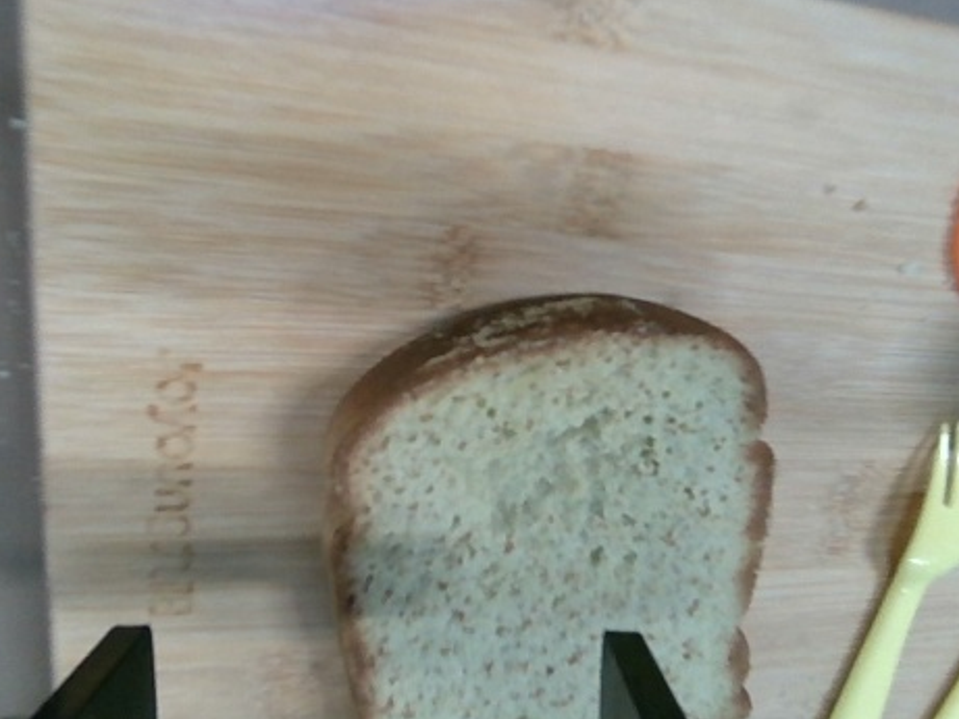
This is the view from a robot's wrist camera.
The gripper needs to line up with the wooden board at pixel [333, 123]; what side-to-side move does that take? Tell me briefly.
For the wooden board at pixel [333, 123]: 0.009 meters left.
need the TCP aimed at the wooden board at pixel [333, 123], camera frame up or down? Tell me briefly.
Needs to go up.
